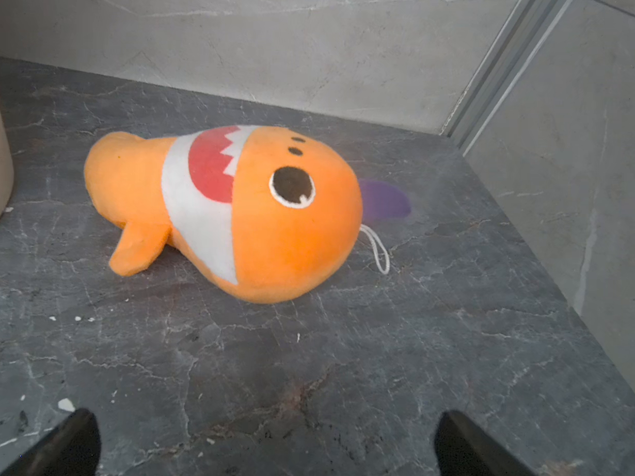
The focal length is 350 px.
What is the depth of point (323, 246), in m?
0.182
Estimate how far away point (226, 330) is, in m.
0.222
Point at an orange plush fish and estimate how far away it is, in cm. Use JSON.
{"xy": [248, 195], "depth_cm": 17.6}
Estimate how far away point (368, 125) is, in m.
0.456
